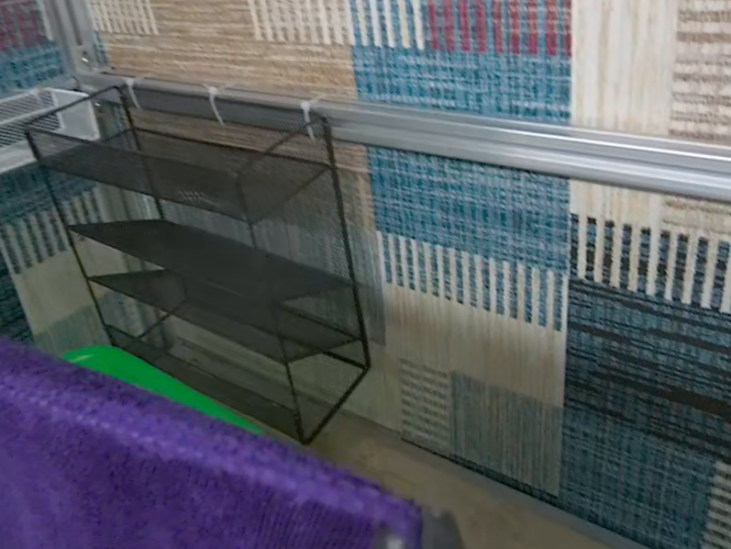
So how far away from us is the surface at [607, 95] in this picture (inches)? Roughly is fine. 18 in
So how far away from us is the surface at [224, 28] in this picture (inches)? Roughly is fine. 26 in
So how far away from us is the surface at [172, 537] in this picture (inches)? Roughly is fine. 5 in
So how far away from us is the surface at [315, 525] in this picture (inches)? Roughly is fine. 4 in
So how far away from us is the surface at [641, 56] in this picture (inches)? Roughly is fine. 17 in
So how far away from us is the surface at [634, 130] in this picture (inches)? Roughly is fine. 18 in
